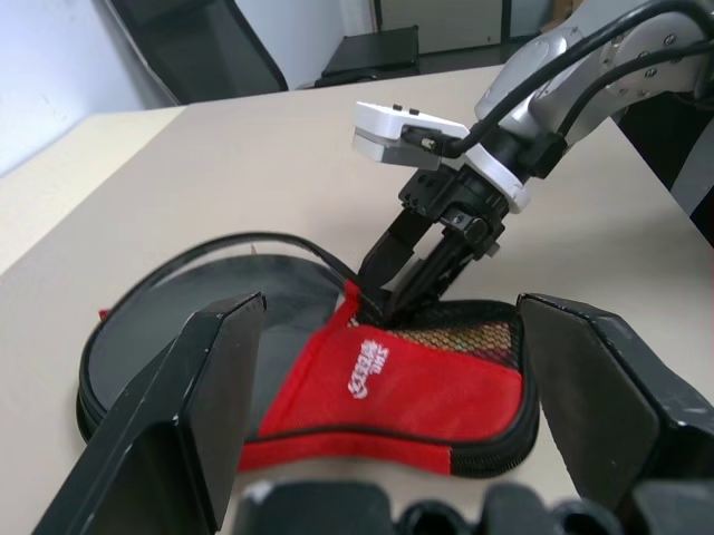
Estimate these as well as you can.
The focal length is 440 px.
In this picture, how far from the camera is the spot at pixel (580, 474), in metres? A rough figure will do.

0.08 m

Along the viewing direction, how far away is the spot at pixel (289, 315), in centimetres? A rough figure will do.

30 cm

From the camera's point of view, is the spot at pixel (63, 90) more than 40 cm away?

yes

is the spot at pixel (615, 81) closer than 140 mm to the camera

no

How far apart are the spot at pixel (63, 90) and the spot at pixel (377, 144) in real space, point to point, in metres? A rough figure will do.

0.87 m

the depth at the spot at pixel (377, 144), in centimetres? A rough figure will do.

22 cm

